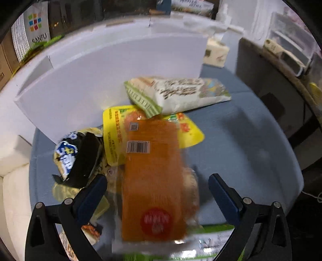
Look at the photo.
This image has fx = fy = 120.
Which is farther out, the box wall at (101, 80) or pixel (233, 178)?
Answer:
pixel (233, 178)
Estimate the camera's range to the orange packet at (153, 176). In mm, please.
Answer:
108
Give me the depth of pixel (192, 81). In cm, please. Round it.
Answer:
15
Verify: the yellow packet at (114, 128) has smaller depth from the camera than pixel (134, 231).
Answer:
No.
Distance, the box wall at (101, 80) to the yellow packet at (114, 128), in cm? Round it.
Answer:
6
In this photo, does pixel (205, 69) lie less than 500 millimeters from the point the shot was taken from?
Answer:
Yes.
